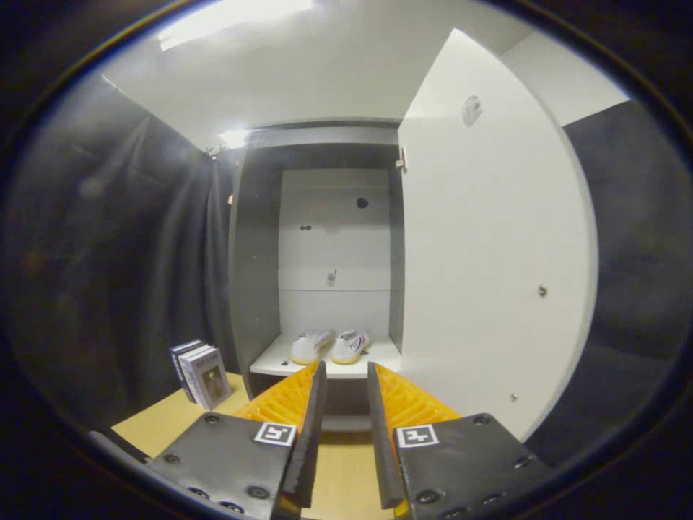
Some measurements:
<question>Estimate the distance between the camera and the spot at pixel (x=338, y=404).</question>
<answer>Maybe 0.531 m.</answer>
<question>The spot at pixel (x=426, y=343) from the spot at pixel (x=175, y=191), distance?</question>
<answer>Best guess: 1.099 m.</answer>
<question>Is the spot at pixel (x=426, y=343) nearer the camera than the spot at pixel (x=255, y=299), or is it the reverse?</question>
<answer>The spot at pixel (x=426, y=343) is nearer the lens.</answer>
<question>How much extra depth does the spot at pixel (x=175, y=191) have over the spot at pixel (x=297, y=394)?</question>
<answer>The spot at pixel (x=175, y=191) is farther by 0.686 m.</answer>
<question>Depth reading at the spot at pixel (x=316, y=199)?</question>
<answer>Close to 0.729 m.</answer>
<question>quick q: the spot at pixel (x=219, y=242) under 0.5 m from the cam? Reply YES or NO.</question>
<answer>NO</answer>
